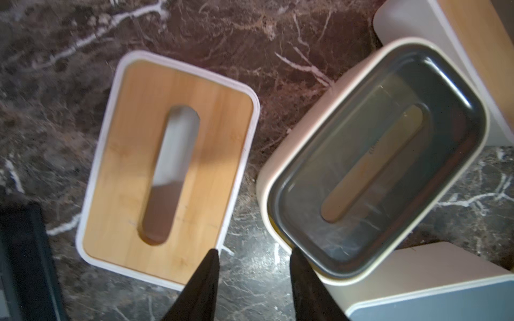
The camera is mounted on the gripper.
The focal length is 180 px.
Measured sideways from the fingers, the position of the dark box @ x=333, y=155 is 3 inches to the right.
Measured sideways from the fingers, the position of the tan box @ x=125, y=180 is 4 inches to the left.
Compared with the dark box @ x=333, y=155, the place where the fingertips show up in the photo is lower.
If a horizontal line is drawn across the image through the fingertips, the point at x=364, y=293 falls below it.
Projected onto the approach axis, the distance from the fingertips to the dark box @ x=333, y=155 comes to 3 inches.
